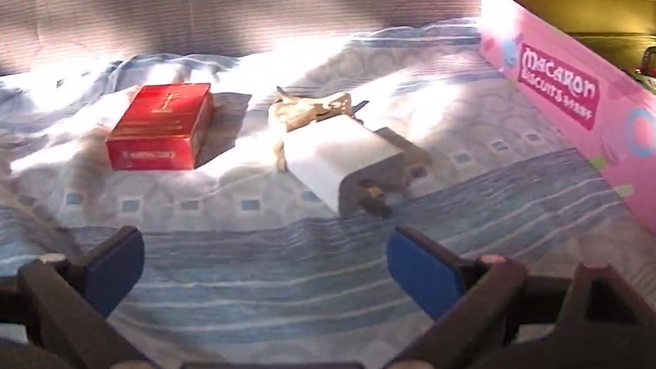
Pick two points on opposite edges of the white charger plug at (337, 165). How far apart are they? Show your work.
Physical size ≈ 4.9 cm
Edge pixels: (313, 193), (369, 131)
Size in the image = sqrt((369 - 313)^2 + (193 - 131)^2) = 84 px
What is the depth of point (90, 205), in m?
0.255
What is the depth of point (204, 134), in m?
0.325
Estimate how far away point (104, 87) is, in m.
0.387
